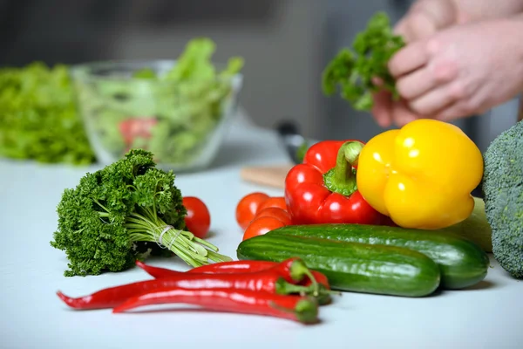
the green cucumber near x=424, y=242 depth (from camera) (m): 0.695
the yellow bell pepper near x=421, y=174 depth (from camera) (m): 0.702
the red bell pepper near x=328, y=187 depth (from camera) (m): 0.774
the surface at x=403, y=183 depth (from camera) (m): 0.707
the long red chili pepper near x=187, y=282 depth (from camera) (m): 0.658
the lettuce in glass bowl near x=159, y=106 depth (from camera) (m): 1.102
